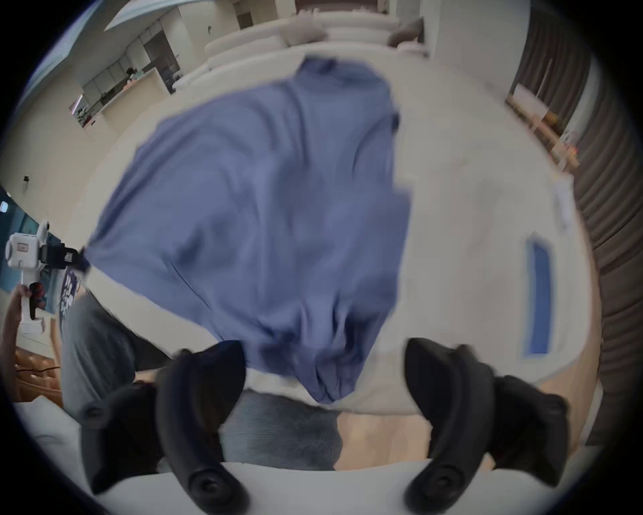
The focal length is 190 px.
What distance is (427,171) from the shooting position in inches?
7.43

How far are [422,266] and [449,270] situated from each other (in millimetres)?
29

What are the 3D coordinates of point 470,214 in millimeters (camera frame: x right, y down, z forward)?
(168, -49, 169)

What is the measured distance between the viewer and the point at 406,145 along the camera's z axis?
20.4 cm

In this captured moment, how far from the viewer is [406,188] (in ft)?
0.61

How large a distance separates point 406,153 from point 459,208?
94mm

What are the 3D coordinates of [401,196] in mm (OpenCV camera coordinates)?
(86, -66, 187)

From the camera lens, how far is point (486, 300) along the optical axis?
0.504ft

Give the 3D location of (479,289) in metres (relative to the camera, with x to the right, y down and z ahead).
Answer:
(0.166, 0.033, 0.154)

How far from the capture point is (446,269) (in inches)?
6.37

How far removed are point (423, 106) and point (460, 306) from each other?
1.108 feet

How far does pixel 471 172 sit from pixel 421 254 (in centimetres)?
15.2

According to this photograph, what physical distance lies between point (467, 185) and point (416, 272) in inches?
5.33

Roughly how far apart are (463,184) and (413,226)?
0.334 feet

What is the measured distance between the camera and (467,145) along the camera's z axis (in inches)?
7.95

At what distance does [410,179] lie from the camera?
7.37 inches

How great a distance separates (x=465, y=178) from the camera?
18.3 centimetres

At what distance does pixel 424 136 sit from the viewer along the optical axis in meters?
0.21
